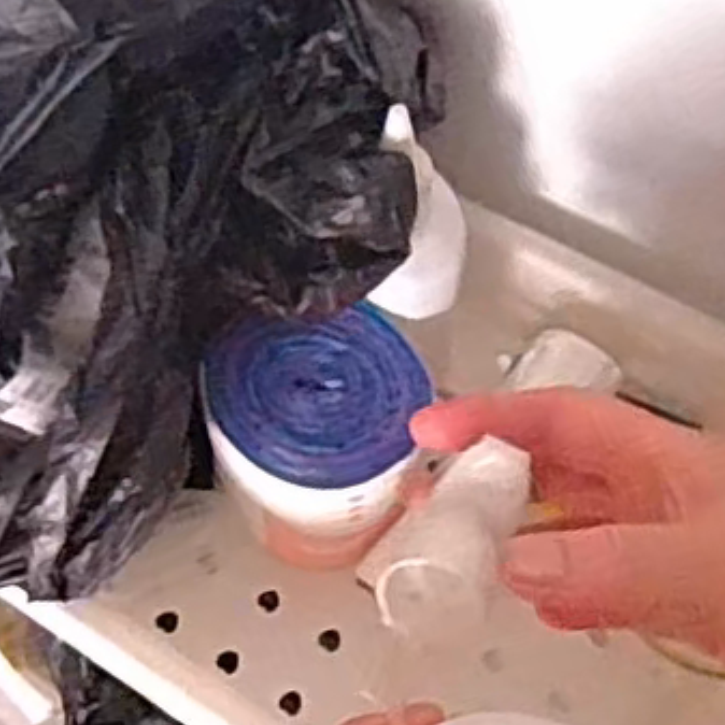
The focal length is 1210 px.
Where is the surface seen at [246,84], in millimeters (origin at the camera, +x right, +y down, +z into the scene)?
(-41, -97, 417)

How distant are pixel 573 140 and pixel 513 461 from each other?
0.175m

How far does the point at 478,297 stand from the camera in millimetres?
528

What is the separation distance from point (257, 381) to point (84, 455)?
0.085 m

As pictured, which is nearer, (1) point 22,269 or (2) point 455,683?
(1) point 22,269

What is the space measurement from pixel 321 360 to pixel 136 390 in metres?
0.085

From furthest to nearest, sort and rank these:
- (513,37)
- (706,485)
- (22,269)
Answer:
(513,37) → (22,269) → (706,485)

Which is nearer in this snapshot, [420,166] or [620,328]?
[420,166]

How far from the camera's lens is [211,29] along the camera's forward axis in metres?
0.423

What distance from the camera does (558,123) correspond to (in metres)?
0.474

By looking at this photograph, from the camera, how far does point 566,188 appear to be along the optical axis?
1.638 feet

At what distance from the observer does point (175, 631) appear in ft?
1.569

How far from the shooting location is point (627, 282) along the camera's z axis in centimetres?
49.7

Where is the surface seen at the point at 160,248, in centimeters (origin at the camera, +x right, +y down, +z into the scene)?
(-6.5, -3.7, 38.3)

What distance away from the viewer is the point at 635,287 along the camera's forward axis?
0.496 metres

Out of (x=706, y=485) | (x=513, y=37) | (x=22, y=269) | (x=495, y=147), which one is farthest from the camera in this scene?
(x=495, y=147)

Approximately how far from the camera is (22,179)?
39.5 cm

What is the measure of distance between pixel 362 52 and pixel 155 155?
80mm

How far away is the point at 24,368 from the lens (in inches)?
16.68

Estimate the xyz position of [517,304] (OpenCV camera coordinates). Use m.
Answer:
(0.067, -0.025, 0.529)

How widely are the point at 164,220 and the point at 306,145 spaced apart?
0.190ft

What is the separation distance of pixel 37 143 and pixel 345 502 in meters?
0.166

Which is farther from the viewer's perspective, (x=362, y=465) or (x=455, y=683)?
(x=455, y=683)
